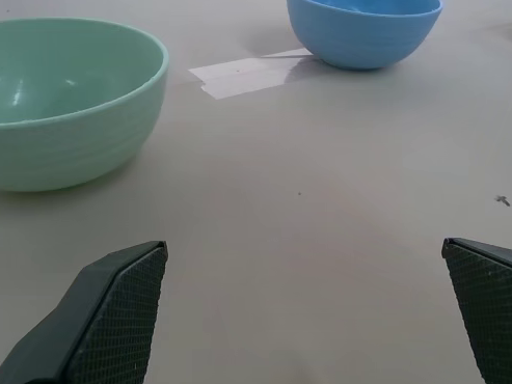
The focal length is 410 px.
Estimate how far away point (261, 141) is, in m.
0.269
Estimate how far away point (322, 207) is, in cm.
22.2
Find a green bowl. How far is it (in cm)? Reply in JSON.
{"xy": [48, 102], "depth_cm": 26.1}
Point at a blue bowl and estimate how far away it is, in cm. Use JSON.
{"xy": [344, 12], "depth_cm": 30.3}
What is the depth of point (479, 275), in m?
0.087
